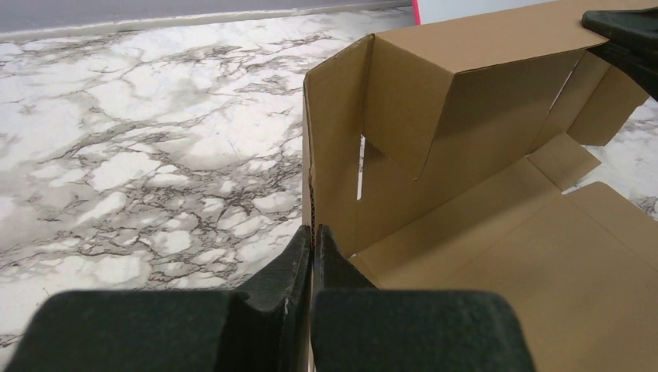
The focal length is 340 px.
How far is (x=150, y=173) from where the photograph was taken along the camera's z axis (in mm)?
314

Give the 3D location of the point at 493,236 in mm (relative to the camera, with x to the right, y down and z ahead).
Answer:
(157, 46, 326)

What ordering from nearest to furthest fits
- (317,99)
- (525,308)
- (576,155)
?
(317,99) → (525,308) → (576,155)

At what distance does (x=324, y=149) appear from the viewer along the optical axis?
191mm

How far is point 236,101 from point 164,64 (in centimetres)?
11.3

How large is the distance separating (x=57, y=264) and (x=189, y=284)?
100mm

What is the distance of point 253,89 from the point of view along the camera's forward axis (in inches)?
16.25

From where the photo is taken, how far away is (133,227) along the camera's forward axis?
279 millimetres

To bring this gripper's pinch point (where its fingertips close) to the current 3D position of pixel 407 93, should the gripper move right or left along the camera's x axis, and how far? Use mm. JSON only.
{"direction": "right", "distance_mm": 46}

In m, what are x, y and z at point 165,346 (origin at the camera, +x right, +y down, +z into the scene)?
(-0.015, 0.015, 0.031)

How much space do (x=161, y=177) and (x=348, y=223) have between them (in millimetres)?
185

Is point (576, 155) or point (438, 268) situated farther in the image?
point (576, 155)

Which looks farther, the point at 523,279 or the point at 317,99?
the point at 523,279

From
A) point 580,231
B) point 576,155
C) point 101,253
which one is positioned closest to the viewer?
point 101,253

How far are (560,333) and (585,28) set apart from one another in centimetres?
23.1

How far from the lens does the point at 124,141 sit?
0.333 meters

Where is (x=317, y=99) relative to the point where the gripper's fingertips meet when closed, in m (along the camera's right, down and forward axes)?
(0.000, -0.064, 0.019)

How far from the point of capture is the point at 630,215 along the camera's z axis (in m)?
0.364

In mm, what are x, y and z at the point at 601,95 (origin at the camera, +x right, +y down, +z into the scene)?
(306, -107, 377)

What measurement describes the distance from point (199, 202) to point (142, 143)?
0.096m

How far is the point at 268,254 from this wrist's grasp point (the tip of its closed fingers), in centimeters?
14.5

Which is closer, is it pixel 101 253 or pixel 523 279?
pixel 101 253

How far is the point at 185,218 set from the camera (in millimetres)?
290

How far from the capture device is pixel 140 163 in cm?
32.0

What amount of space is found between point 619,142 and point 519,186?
219mm

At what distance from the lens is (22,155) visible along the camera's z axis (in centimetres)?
30.5

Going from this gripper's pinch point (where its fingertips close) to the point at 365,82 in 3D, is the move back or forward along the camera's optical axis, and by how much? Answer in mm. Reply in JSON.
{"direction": "forward", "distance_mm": 38}
